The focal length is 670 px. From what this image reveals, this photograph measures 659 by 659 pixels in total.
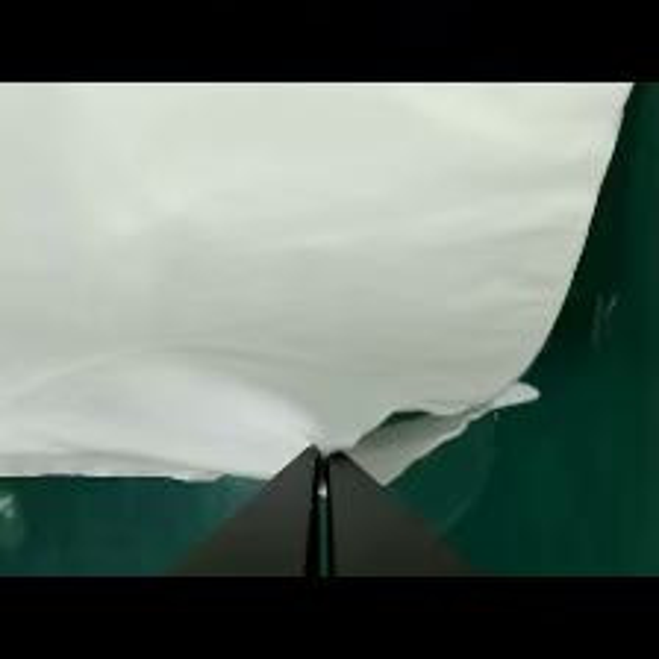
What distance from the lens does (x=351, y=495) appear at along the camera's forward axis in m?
0.138

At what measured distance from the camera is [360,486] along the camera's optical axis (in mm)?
142

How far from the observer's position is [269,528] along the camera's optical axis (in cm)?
12.1

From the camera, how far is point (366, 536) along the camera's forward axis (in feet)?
0.394

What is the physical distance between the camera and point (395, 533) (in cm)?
11.9

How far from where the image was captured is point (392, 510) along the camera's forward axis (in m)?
0.130

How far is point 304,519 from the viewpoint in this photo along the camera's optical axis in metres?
0.125

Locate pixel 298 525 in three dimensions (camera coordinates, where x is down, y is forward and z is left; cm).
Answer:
(2.9, 12.2, -0.2)

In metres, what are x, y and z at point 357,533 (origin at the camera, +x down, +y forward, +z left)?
(0.031, 0.125, -0.013)

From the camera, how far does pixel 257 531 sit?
11.9cm

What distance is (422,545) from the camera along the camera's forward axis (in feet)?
0.376

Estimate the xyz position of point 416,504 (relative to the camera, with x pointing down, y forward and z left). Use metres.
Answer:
(0.068, 0.329, -0.064)
